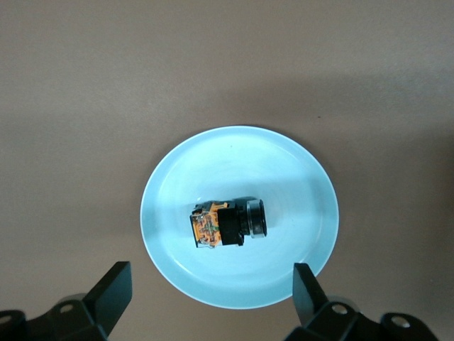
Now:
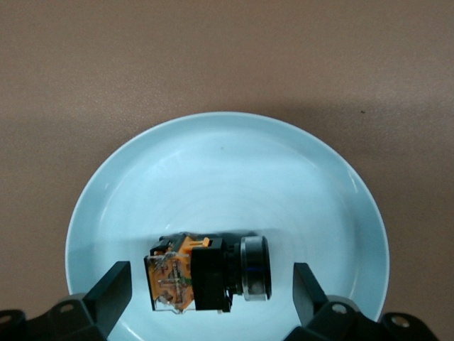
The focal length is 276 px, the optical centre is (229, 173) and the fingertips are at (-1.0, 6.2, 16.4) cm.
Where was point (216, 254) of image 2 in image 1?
[232, 211]
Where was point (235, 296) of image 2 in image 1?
[245, 236]
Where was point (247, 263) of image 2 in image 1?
[251, 215]
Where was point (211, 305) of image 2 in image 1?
[231, 242]
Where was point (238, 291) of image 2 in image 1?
[247, 232]
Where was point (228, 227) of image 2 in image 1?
[238, 195]
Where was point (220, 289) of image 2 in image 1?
[236, 232]
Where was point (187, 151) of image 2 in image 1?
[209, 150]
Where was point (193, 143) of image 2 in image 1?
[212, 145]
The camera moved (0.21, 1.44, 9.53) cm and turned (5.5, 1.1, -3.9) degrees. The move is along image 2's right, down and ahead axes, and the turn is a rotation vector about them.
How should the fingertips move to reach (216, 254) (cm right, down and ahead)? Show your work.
Same point in image 1: (232, 211)
Lens distortion: small
Corrected for the turn = (232, 211) rotated by (-5.5, -1.1, 3.9) degrees = (223, 238)
Disparity in y = 238 − 254 = -16 px
Pixels from centre = 238 − 173 = 65 px
Depth = (focal length × move down − pixels from centre × move ahead) ÷ disparity = (276 × 1.44 − 65 × 9.53) ÷ (-16) = (397.44 − 619.45) ÷ (-16) = -222.01 ÷ (-16) = 13.9 cm
Right of the camera = (x − centre x) × depth ÷ focal length = (216 − 229) × 13.9 ÷ 276 = -0.7 cm
Down from the camera = (y − centre y) × depth ÷ focal length = (254 − 173) × 13.9 ÷ 276 = 4.1 cm
Offset = (right, down, depth) − fingertips = (-0.7, 4.1, 13.9) − (-1.0, 6.2, 16.4) = (0.3, -2.1, -2.5) cm
Between the fingers? no
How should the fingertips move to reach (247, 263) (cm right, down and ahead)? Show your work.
Same point in image 1: (251, 215)
Lens distortion: small
Corrected for the turn = (251, 215) rotated by (-5.5, -1.1, 3.9) degrees = (242, 244)
Disparity in y = 244 − 263 = -19 px
Pixels from centre = 244 − 173 = 71 px
Depth = (focal length × move down − pixels from centre × move ahead) ÷ disparity = (276 × 1.44 − 71 × 9.53) ÷ (-19) = (397.44 − 676.63) ÷ (-19) = -279.19 ÷ (-19) = 14.7 cm
Right of the camera = (x − centre x) × depth ÷ focal length = (247 − 229) × 14.7 ÷ 276 = 1.0 cm
Down from the camera = (y − centre y) × depth ÷ focal length = (263 − 173) × 14.7 ÷ 276 = 4.8 cm
Offset = (right, down, depth) − fingertips = (1.0, 4.8, 14.7) − (-1.0, 6.2, 16.4) = (2.0, -1.4, -1.7) cm
Between the fingers? maybe
